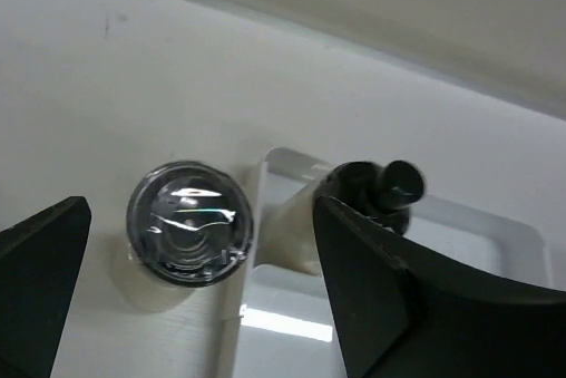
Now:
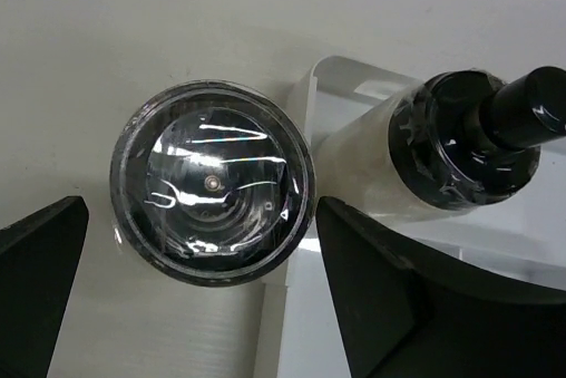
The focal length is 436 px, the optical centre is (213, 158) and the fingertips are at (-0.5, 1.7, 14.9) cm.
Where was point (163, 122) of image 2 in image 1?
[161, 183]
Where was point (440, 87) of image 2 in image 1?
[343, 172]
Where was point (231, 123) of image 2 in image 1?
[202, 186]
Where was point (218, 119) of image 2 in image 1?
[195, 184]
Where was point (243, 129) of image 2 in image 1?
[209, 191]
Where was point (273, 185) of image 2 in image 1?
[227, 225]
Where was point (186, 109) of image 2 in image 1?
[175, 176]
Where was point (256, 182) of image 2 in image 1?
[217, 222]
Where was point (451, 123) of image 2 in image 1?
[351, 195]
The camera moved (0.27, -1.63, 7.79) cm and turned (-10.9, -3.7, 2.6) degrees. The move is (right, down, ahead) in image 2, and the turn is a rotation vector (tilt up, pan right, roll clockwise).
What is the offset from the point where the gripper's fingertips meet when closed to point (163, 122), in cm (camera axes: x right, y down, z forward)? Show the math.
In image 1: (161, 183)
Lens distortion: small
Without the rotation = (161, 183) rotated by (10.9, 3.7, -2.6) degrees = (188, 101)
Shift in x = 188 - 163 = 25 px
Pixels from centre = 188 - 213 = -25 px
Depth = (focal length * move right - pixels from centre * move ahead) / shift = (436 * 0.27 - (-25) * 7.79) / 25 = (117.72 - (-194.75)) / 25 = 312.47 / 25 = 12.5 cm
Right of the camera = (x - centre x) * depth / focal length = (163 - 213) * 12.5 / 436 = -1.4 cm
Down from the camera = (y - centre y) * depth / focal length = (122 - 158) * 12.5 / 436 = -1.0 cm
Offset = (right, down, depth) - fingertips = (-1.4, -1.0, 12.5) - (-0.5, 1.7, 14.9) = (-0.9, -2.7, -2.4) cm
Would the fingertips close on that exact spot? no
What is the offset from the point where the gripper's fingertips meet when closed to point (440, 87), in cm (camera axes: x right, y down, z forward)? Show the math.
In image 1: (343, 172)
Lens distortion: small
Without the rotation = (343, 172) rotated by (10.9, 3.7, -2.6) degrees = (375, 81)
Shift in x = 375 - 440 = -65 px
Pixels from centre = 375 - 213 = 162 px
Depth = (focal length * move right - pixels from centre * move ahead) / shift = (436 * 0.27 - 162 * 7.79) / (-65) = (117.72 - 1261.98) / (-65) = -1144.26 / (-65) = 17.6 cm
Right of the camera = (x - centre x) * depth / focal length = (440 - 213) * 17.6 / 436 = 9.2 cm
Down from the camera = (y - centre y) * depth / focal length = (87 - 158) * 17.6 / 436 = -2.9 cm
Offset = (right, down, depth) - fingertips = (9.2, -2.9, 17.6) - (-0.5, 1.7, 14.9) = (9.7, -4.6, 2.7) cm
Would the fingertips close on that exact spot? no
